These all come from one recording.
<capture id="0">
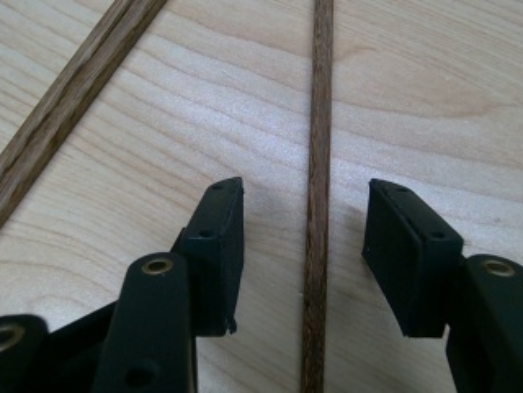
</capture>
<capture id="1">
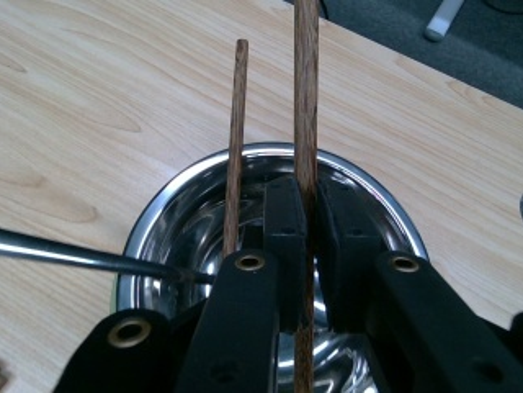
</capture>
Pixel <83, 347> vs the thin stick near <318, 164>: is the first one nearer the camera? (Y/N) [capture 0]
Y.
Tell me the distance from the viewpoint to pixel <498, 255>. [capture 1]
21.8 centimeters.
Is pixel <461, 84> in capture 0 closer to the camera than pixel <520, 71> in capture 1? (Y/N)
Y.
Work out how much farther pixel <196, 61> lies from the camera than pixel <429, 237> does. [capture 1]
5.2 centimeters.
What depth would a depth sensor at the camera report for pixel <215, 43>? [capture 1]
28.3 centimeters.
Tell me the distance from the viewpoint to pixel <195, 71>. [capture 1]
26.9 centimeters.
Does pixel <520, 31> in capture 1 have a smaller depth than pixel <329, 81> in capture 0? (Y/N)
N.
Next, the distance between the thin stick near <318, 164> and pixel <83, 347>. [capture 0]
8.3 centimeters.
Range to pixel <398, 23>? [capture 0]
13.3 centimeters.
